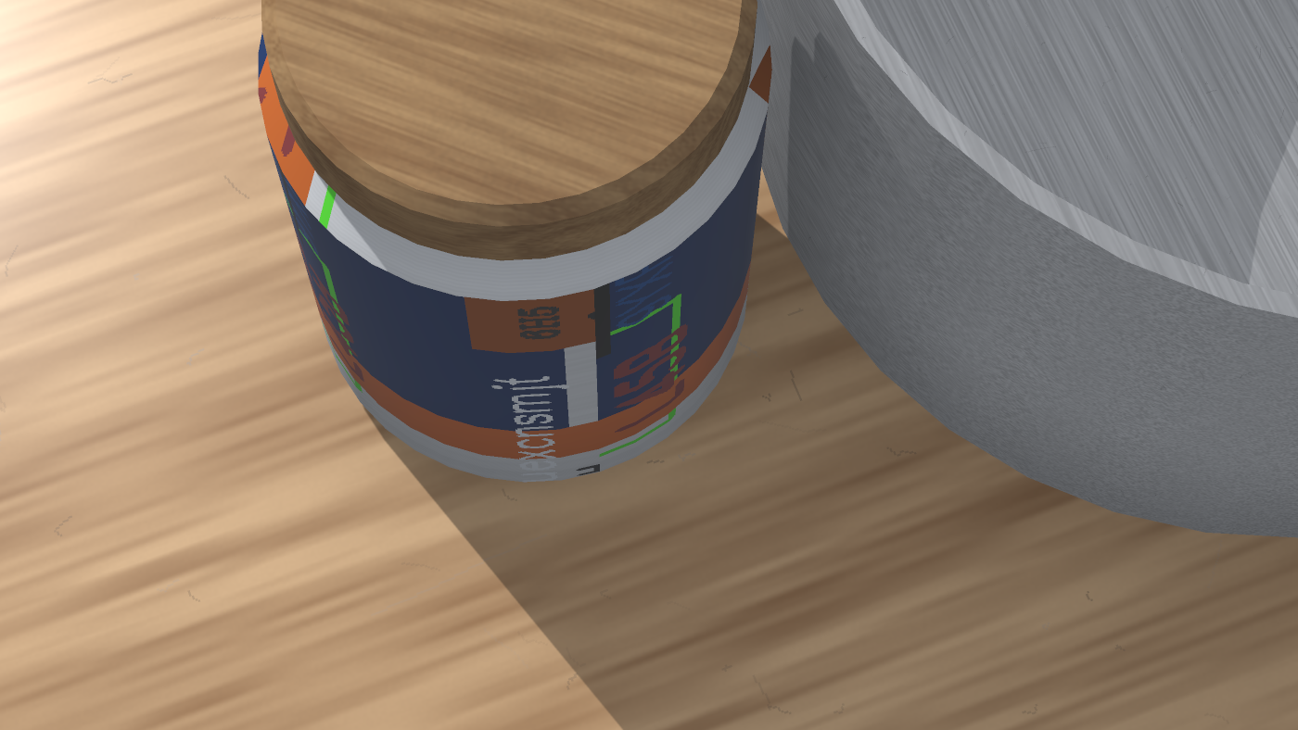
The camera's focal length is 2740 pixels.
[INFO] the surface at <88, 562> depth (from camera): 42.3 cm
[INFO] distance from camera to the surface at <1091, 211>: 44.0 cm
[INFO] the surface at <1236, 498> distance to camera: 40.7 cm
